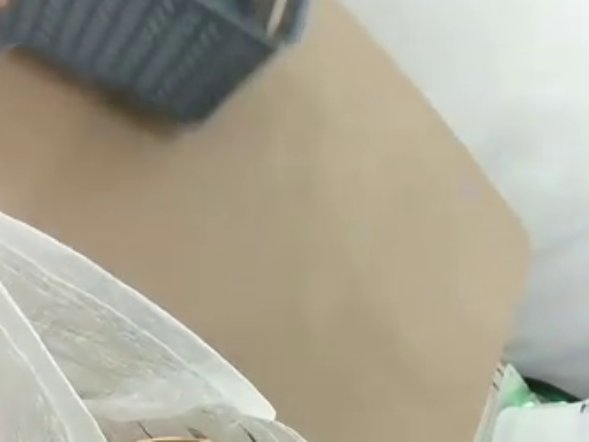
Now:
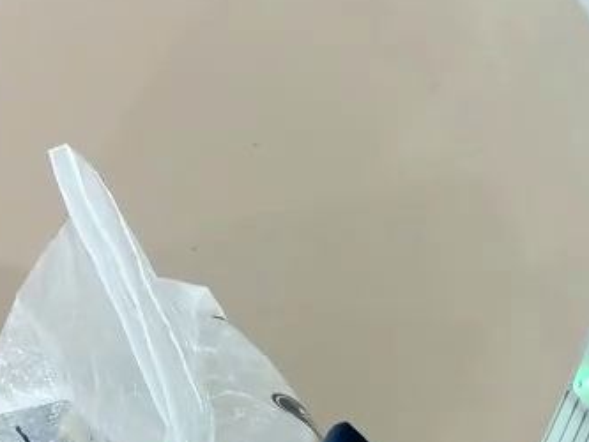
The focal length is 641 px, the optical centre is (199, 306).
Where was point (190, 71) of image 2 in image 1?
[102, 197]
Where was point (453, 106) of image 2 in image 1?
[336, 230]
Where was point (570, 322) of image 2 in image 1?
[459, 421]
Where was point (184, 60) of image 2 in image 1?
[97, 187]
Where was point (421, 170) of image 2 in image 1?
[309, 287]
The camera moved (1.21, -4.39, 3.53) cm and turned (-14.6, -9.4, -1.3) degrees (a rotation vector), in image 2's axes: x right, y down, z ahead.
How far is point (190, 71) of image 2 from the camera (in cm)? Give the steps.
Same point in image 1: (102, 197)
Lens distortion: too large to triangulate
Depth by eye ≈ 41.1 cm
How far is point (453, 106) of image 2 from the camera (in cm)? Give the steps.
Same point in image 1: (336, 230)
Lens distortion: too large to triangulate
Depth by eye ≈ 50.2 cm
